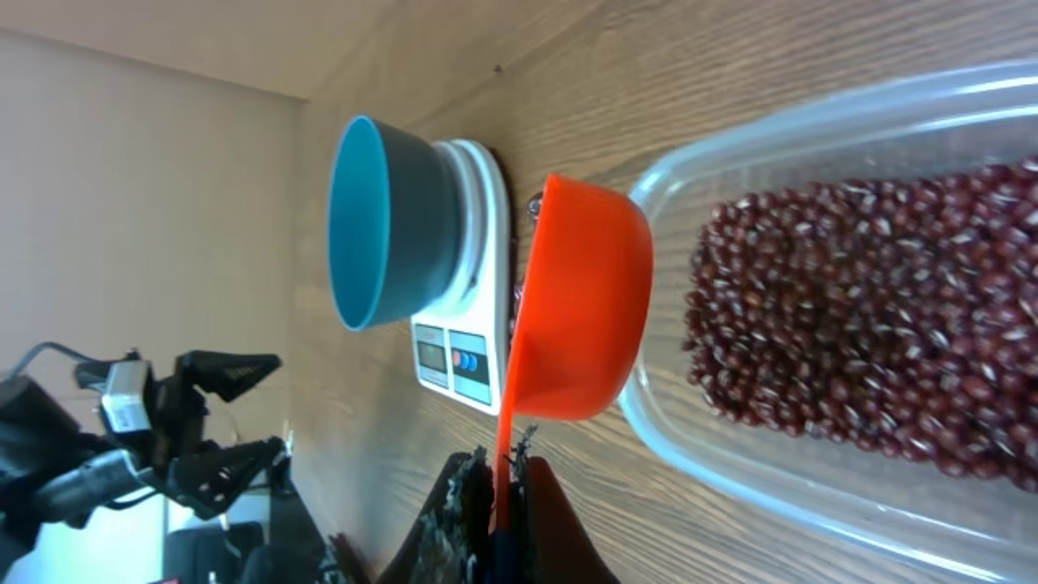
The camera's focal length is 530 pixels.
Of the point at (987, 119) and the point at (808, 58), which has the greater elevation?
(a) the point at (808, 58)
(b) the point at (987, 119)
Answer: b
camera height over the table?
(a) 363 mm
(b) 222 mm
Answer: b
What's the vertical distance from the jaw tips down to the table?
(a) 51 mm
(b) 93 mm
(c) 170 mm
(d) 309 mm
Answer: c
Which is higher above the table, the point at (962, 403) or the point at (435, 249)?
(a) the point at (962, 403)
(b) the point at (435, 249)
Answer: b
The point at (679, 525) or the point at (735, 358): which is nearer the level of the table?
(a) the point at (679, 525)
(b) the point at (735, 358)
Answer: a
